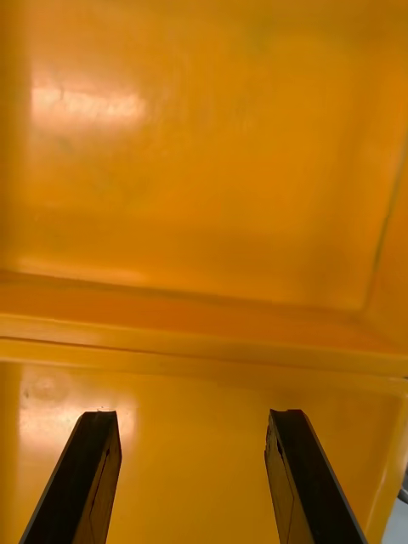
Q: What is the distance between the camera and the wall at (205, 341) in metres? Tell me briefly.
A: 0.205 metres or so.
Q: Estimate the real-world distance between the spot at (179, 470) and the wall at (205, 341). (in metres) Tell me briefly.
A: Roughly 0.172 metres.
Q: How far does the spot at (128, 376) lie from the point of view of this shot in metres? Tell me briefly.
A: Depth: 0.278 metres.
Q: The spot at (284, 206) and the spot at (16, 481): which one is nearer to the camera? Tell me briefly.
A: That would be the spot at (284, 206).
